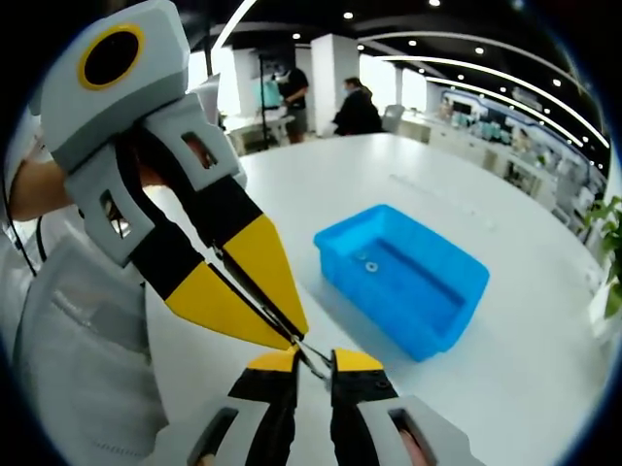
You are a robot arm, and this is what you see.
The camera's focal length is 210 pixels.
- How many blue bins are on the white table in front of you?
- One
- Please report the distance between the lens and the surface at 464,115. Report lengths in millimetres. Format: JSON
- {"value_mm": 2839}
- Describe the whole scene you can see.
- Two grippers with yellow tips meet over a white table, with a small shiny item between their tips. A blue plastic bin sits on the table with a small ring-shaped object inside. Behind it is a bright office-like room with people, desks and curved ceiling lights.
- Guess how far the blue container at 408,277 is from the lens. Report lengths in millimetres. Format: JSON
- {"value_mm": 234}
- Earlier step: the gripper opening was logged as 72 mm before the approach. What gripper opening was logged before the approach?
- 72 mm
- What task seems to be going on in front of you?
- Handling a small metallic item between two grippers
